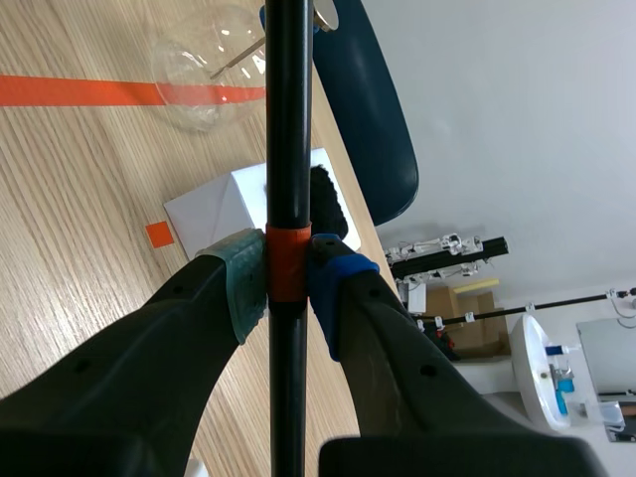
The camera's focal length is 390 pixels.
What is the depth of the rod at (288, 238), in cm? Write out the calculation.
Real size ≈ 1.3 cm
Edge pixels: (265, 238), (309, 238)
Apparent size = 309 - 265 = 44 px
Depth = focal length * real size / apparent size = 390 * 1.3 / 44 = 11.5 cm
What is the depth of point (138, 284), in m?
0.28
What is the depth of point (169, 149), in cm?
33.4
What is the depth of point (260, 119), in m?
0.46
